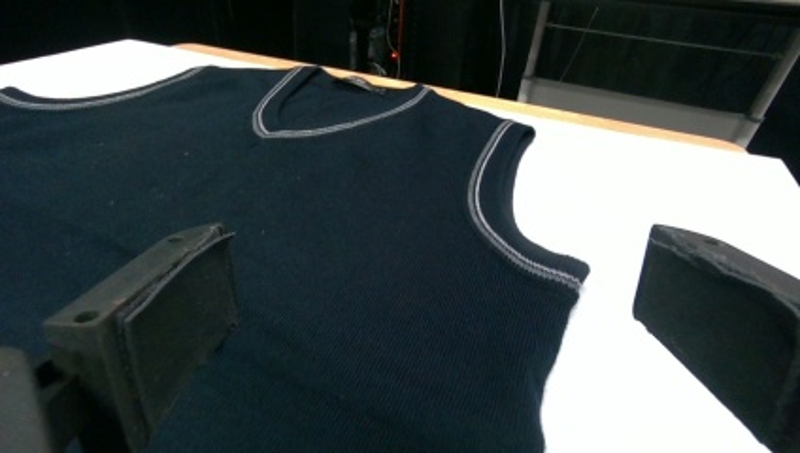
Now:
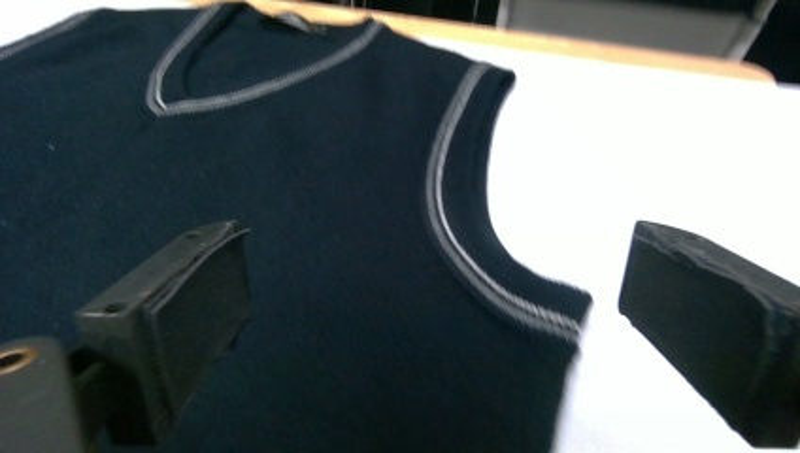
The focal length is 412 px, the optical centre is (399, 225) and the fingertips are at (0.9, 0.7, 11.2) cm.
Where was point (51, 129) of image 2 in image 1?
[185, 142]
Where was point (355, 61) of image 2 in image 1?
[410, 113]
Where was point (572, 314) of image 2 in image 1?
[576, 275]
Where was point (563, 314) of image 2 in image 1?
[569, 274]
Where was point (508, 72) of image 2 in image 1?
[529, 127]
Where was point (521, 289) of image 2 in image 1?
[537, 257]
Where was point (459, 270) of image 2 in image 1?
[493, 245]
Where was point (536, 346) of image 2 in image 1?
[547, 290]
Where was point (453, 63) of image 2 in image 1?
[486, 119]
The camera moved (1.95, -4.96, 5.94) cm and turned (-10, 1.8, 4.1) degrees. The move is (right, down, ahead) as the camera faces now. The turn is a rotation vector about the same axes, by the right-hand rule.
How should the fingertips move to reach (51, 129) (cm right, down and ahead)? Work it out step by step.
Same point in image 1: (185, 142)
Lens distortion: small
Corrected for the turn = (185, 142) rotated by (10, -1.8, -4.1) degrees = (149, 79)
Parallax in x = 149 - 51 = 98 px
Pixels from centre = 149 - 399 = -250 px
Depth = (focal length × move right - pixels from centre × move ahead) / parallax = (412 × 1.95 - (-250) × 5.94) / 98 = (803.4 - (-1485)) / 98 = 2288.4 / 98 = 23.4 cm
Right of the camera ≈ -20.0 cm
Down from the camera ≈ -5.5 cm
Offset = (right, down, depth) - fingertips = (-20.0, -5.5, 23.4) - (0.9, 0.7, 11.2) = (-20.9, -6.2, 12.2) cm
Between the fingers? no
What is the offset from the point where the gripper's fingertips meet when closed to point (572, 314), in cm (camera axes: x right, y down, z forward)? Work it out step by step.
Same point in image 1: (576, 275)
Lens distortion: small
Corrected for the turn = (576, 275) rotated by (10, -1.8, -4.1) degrees = (561, 191)
Parallax in y = 191 - 314 = -123 px
Pixels from centre = 191 - 225 = -34 px
Depth = (focal length × move down - pixels from centre × move ahead) / parallax = (412 × (-4.96) - (-34) × 5.94) / (-123) = (-2043.52 - (-201.96)) / (-123) = -1841.56 / (-123) = 15.0 cm
Right of the camera = (x - centre x) × depth / focal length = (572 - 399) × 15.0 / 412 = 6.3 cm
Down from the camera = (y - centre y) × depth / focal length = (314 - 225) × 15.0 / 412 = 3.2 cm
Offset = (right, down, depth) - fingertips = (6.3, 3.2, 15.0) - (0.9, 0.7, 11.2) = (5.4, 2.5, 3.8) cm
Between the fingers? no
